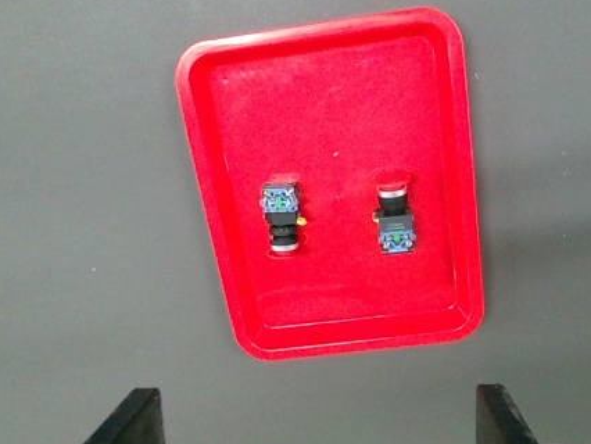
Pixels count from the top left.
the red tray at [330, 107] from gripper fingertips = 40.2 centimeters
